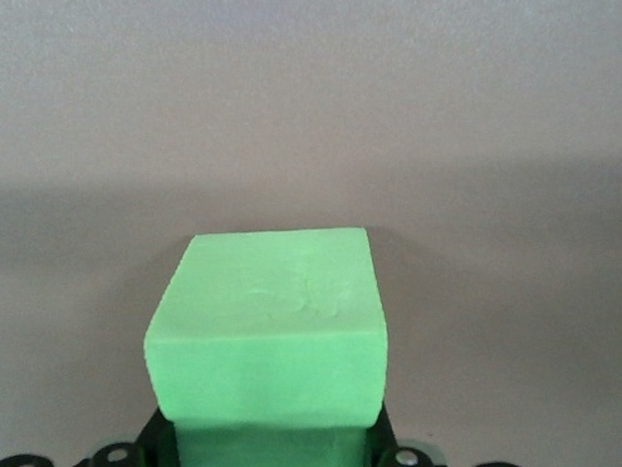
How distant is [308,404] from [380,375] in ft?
0.063

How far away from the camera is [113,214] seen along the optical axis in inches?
6.72

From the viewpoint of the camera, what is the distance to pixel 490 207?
173mm

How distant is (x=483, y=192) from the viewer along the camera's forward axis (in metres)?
0.171

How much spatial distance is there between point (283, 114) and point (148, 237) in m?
0.065

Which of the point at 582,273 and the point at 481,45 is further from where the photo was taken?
the point at 582,273

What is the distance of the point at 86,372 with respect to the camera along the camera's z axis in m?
0.189

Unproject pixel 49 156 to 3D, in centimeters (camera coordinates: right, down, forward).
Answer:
(-8.9, -2.6, 16.4)

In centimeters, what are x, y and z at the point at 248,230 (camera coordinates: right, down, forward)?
(-2.2, -0.1, 17.3)

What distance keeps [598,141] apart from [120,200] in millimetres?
166

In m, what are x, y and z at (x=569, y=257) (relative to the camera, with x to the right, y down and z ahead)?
(0.095, 0.009, 0.179)

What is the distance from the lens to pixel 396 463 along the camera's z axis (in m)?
0.112

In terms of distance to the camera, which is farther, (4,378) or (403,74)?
(4,378)

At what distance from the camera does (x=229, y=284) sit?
132 mm

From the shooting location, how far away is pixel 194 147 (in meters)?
0.164

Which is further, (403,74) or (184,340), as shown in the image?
(403,74)

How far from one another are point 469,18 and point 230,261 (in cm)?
10.7

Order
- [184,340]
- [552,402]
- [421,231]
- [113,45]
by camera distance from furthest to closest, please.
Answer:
[552,402]
[421,231]
[113,45]
[184,340]

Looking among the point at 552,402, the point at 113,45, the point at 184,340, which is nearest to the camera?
the point at 184,340

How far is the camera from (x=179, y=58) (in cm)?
15.6

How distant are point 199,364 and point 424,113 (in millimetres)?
107

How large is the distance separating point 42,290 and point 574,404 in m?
0.215

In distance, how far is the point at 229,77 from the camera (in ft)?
0.517
